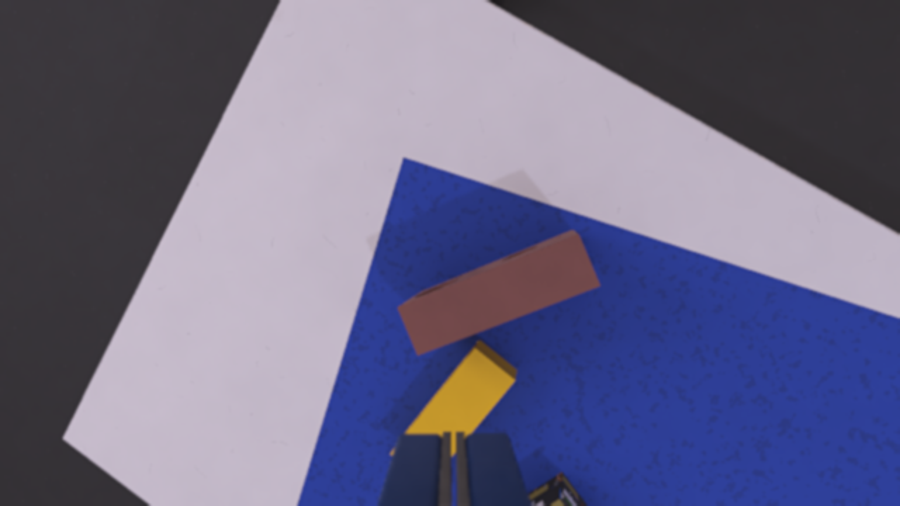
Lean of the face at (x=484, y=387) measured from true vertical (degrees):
90
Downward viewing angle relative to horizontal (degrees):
79
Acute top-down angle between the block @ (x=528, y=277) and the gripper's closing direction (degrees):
23
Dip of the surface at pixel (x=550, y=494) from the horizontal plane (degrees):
90
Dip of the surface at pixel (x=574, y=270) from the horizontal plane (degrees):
0
